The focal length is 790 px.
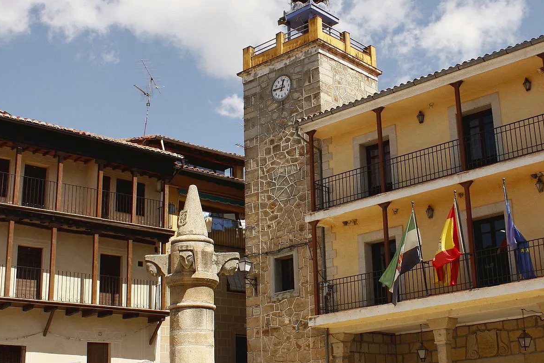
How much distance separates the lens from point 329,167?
21232mm

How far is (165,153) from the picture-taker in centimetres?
2624

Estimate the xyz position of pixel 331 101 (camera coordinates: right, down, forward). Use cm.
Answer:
(167, -221, 2206)

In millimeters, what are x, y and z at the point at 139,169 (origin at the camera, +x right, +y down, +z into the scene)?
(-4253, -370, 26089)

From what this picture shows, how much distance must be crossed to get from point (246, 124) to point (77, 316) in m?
7.48

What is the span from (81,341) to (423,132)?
1186 centimetres

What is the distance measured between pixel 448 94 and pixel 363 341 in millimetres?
6482

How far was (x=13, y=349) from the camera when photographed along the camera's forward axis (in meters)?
22.6

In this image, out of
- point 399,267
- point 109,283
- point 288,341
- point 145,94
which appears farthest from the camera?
point 145,94

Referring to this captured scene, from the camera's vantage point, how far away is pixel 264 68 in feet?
76.7

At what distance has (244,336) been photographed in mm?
27589

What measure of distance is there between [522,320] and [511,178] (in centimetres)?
333

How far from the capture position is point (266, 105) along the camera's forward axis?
23078mm

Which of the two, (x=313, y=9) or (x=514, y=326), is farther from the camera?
(x=313, y=9)

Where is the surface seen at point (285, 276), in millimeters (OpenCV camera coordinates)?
(377, 2591, 21667)

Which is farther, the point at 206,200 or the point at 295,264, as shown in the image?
the point at 206,200

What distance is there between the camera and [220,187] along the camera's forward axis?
93.2ft

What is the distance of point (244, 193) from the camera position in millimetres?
25813

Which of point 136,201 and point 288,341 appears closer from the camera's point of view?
point 288,341

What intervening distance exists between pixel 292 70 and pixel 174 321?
1454cm

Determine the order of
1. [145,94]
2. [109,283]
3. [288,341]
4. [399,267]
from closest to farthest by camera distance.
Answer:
[399,267]
[288,341]
[109,283]
[145,94]

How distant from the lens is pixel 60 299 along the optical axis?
23801 millimetres

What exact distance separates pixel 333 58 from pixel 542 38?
755 cm
